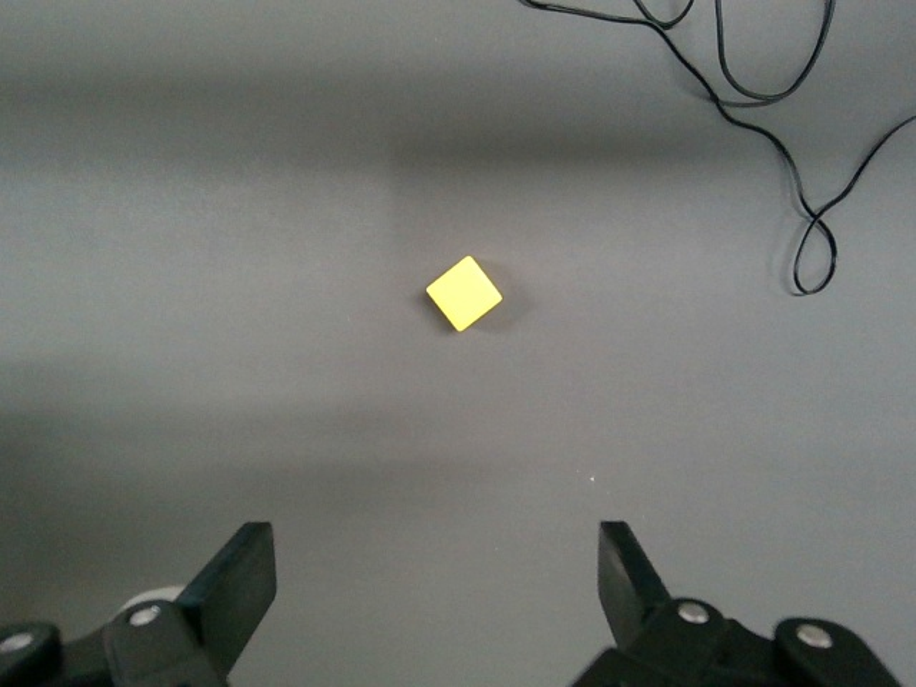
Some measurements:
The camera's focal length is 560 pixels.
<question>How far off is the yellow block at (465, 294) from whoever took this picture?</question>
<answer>19.7 inches</answer>
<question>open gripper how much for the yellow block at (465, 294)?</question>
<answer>2.0 inches</answer>
